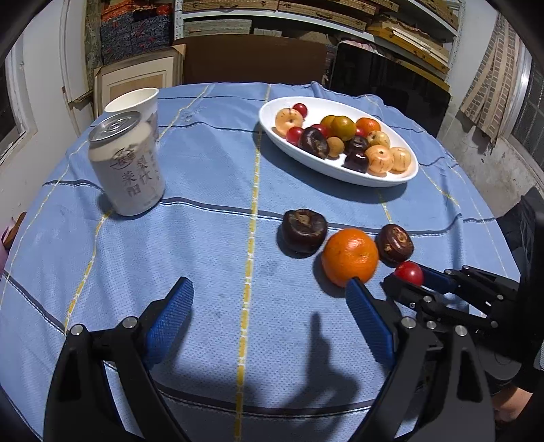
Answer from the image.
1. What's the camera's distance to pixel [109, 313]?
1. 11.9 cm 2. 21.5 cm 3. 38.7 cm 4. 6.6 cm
1
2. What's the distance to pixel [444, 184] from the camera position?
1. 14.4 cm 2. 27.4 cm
2
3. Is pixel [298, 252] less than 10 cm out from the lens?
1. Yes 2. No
2
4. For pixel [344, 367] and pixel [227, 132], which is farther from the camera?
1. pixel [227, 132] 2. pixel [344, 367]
1
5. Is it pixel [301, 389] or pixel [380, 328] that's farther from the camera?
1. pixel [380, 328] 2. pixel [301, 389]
2
